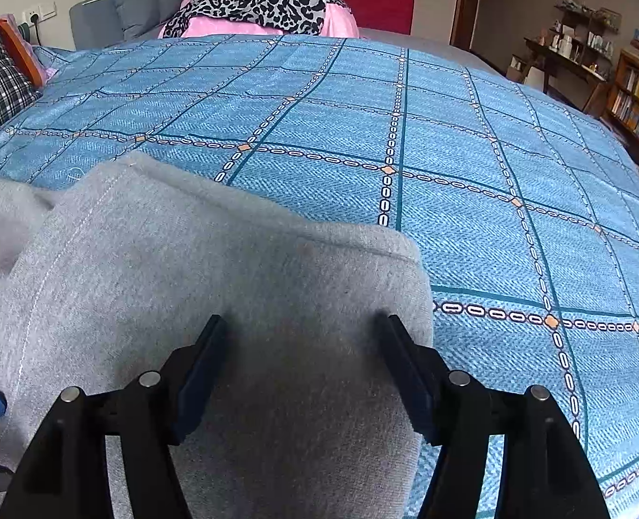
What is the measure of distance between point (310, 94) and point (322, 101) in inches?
1.21

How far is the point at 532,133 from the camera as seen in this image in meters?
0.344

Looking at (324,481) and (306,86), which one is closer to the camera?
(324,481)

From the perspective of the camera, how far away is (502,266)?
0.178 meters

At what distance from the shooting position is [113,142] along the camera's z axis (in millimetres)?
255

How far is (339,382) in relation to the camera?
99mm

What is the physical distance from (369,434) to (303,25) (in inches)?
40.89

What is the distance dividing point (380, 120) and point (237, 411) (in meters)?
0.313

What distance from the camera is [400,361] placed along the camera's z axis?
0.090m

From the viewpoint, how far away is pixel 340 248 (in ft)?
0.424

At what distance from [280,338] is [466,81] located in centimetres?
56.4

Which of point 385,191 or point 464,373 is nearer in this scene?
point 464,373

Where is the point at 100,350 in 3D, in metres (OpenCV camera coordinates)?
(-0.091, 0.040, 0.094)

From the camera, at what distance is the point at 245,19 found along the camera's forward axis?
2.347 ft

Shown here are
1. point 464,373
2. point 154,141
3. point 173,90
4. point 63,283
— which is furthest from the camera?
point 173,90

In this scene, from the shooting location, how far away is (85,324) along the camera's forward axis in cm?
9.8

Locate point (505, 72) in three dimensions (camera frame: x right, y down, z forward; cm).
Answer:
(251.5, -241.1, 270.2)

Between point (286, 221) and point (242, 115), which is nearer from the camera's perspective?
point (286, 221)

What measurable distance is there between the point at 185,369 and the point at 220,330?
0.086ft

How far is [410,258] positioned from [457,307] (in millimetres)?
53

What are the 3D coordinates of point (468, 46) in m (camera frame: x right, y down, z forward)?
(2.645, -3.599, 3.577)

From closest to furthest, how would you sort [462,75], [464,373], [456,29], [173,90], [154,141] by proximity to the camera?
[464,373]
[154,141]
[173,90]
[462,75]
[456,29]

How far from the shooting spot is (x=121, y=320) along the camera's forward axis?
0.104 metres
